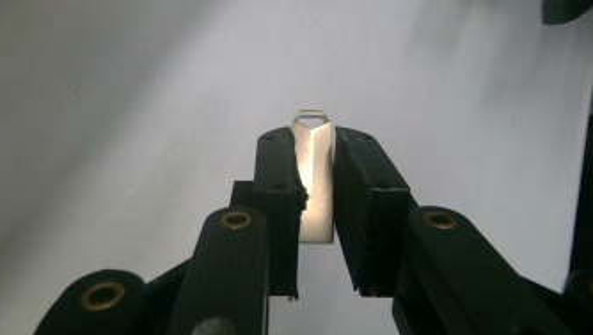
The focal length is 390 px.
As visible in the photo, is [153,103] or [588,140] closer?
[153,103]

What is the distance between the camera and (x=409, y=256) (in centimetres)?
7.4

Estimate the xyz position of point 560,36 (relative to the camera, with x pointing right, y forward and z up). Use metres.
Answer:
(0.166, 0.249, 0.083)

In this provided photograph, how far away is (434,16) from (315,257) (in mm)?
157

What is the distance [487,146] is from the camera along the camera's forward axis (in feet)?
0.687

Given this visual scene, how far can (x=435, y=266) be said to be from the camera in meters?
0.063

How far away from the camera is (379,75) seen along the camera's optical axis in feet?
0.668

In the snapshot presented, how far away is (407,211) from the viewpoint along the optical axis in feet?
0.257

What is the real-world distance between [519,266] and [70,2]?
0.808ft

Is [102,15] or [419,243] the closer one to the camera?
[419,243]

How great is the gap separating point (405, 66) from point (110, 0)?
5.99 inches

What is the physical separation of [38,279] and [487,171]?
0.208 meters

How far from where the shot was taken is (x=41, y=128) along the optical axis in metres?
0.150

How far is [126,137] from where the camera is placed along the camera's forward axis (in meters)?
0.158

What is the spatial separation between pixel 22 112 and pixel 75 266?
67 mm

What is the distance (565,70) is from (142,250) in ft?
0.851

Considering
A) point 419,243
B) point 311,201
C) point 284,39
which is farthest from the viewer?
point 284,39

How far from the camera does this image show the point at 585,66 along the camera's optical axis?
24.7cm

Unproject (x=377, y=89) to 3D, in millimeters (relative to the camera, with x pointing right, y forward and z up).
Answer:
(41, 201, 40)

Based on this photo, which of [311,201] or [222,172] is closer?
[311,201]

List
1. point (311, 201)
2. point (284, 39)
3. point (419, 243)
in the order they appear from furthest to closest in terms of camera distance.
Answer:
1. point (284, 39)
2. point (311, 201)
3. point (419, 243)

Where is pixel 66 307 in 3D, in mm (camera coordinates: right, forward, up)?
(-33, 54, -20)

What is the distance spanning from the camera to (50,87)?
0.155 m
